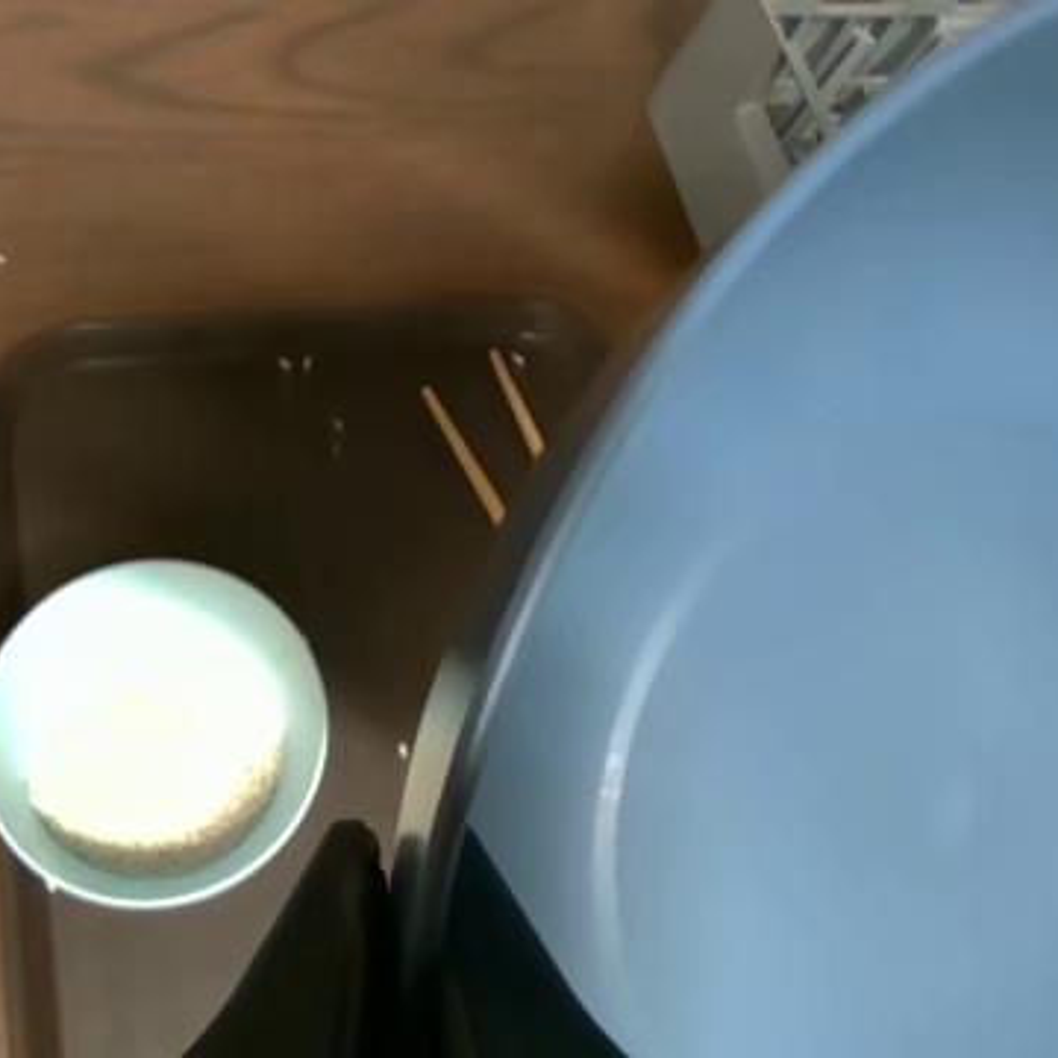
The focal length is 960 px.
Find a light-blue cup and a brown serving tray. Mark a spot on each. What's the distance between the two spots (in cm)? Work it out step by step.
Light-blue cup: at (201, 592), depth ≈ 35.3 cm
Brown serving tray: at (213, 439), depth ≈ 42.3 cm
Offset in the image plane ≈ 6.4 cm
Depth offset = 42.3 - 35.3 = 7.0 cm
Straight-line distance = √(offset in the image plane² + depth offset²) = √(6.4² + 7.0²) = 9.5 cm
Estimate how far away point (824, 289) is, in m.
0.10
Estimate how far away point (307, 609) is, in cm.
40.5
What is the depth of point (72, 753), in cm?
35.0
